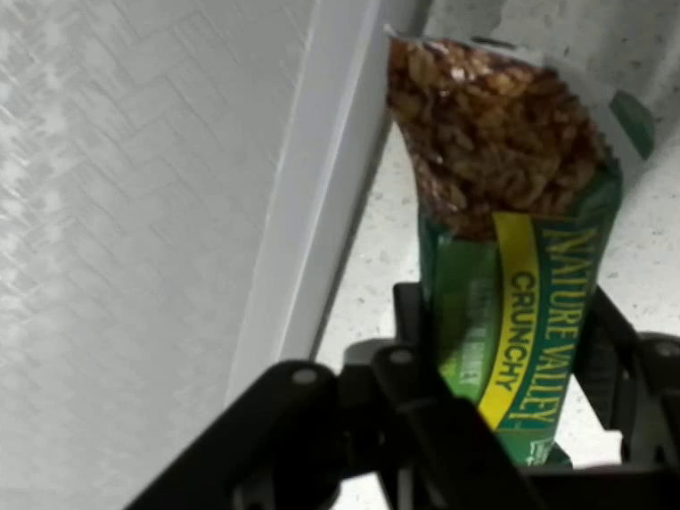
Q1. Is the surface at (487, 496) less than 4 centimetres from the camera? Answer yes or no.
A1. no

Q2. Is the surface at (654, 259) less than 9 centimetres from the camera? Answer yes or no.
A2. no

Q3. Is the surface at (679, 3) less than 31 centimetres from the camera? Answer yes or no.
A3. yes

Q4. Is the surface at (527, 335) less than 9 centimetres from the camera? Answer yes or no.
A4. no

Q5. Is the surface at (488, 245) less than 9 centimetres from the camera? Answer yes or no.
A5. no

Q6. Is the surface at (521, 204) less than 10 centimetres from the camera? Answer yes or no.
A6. no

